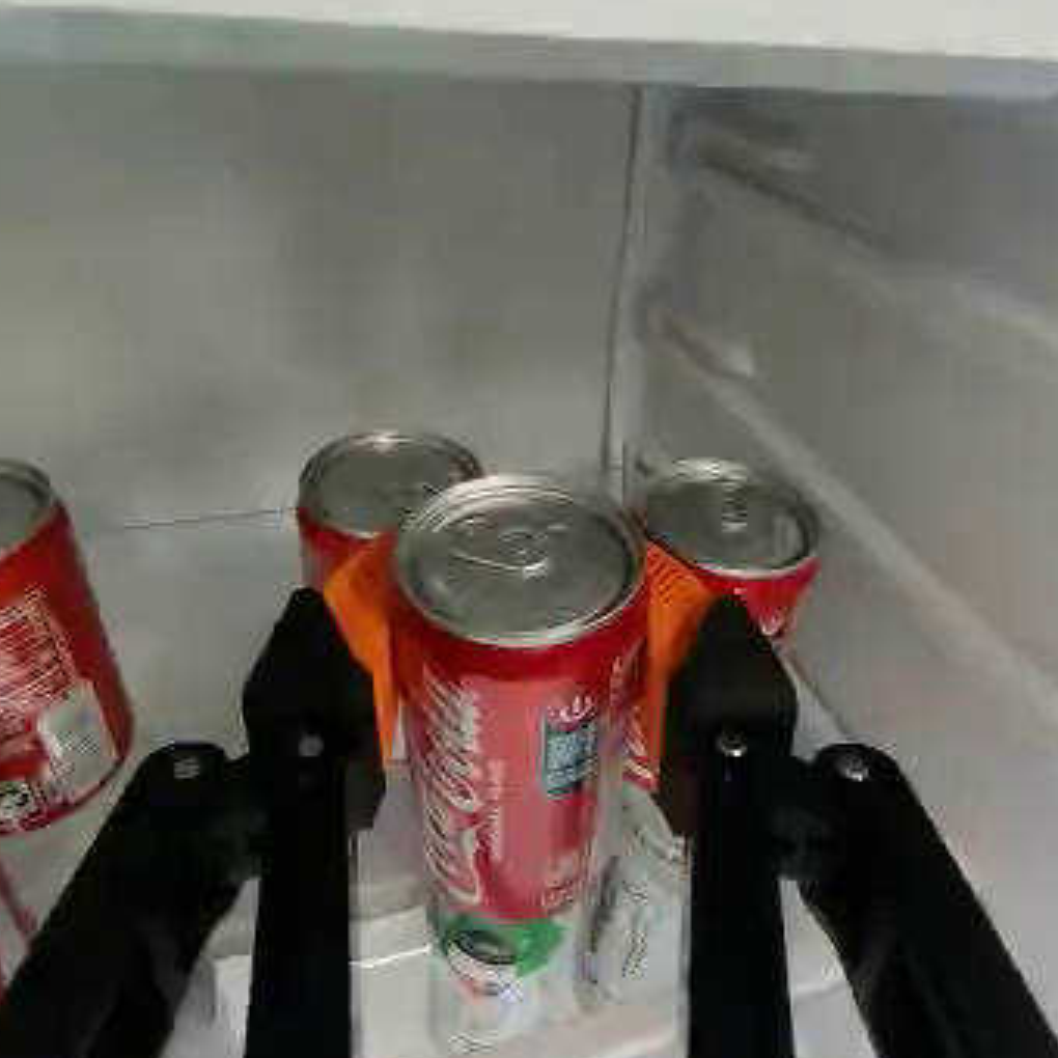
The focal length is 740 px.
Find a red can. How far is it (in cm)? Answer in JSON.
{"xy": [514, 564], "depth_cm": 16.1}
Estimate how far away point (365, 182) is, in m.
0.352
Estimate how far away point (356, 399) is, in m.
0.400
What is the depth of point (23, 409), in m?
0.349
